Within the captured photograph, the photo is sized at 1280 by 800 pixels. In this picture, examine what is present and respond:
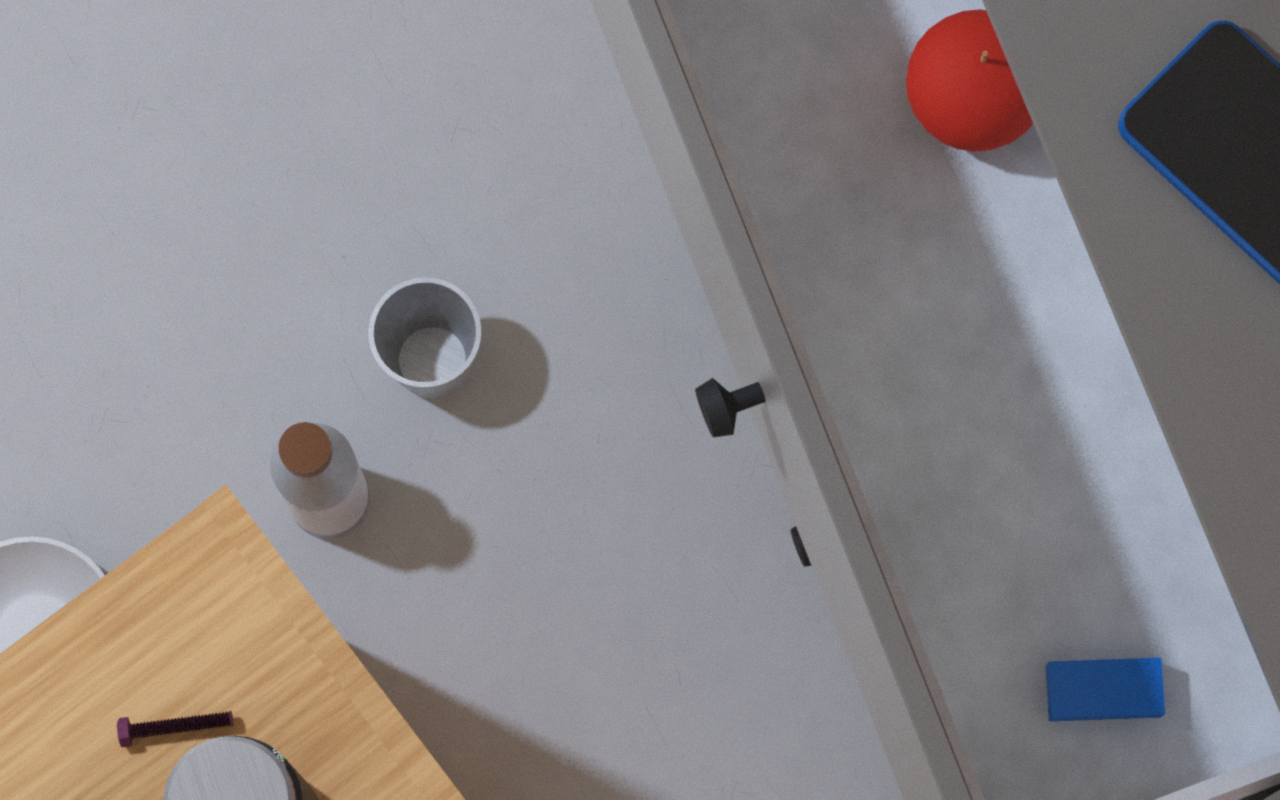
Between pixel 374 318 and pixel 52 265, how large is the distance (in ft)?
0.751

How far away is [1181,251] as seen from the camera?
149.3 centimetres

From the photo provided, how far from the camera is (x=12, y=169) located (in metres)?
2.179

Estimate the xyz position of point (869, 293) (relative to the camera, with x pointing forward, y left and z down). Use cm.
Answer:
(165.2, -11.0, -5.1)

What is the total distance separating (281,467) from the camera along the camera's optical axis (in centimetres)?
200.3

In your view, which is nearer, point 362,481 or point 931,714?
point 931,714

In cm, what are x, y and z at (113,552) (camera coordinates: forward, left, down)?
(212.5, 32.4, 9.4)

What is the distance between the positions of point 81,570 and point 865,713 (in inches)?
19.12

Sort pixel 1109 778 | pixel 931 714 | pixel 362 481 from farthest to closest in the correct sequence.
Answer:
1. pixel 362 481
2. pixel 1109 778
3. pixel 931 714

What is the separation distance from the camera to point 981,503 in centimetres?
162.9

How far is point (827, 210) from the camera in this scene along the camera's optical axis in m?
1.661

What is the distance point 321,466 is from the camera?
1.976 m

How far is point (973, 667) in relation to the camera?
161.3cm

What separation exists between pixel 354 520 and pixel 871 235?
21.70 inches

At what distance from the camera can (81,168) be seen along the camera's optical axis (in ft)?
7.147

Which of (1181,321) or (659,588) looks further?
(659,588)

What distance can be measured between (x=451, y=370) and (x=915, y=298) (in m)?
0.554
